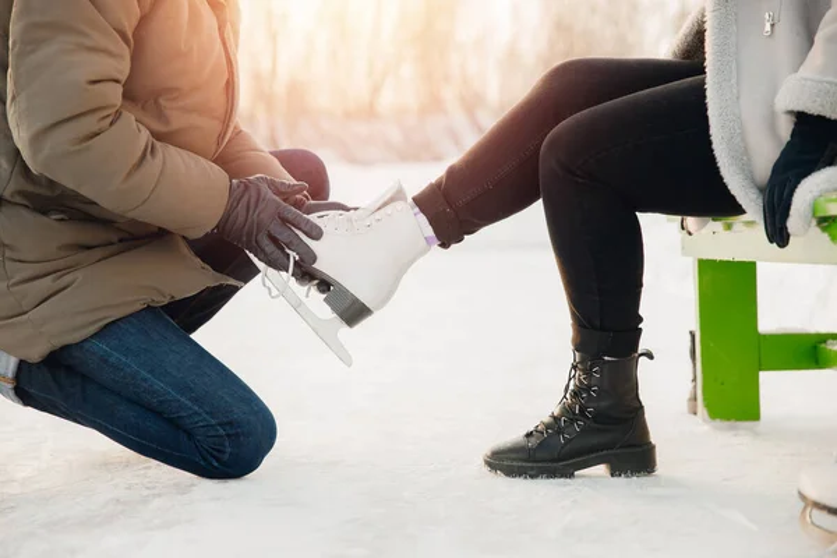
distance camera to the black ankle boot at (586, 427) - 2.17 metres.
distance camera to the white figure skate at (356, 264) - 2.21 metres.
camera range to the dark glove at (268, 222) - 2.17 metres.
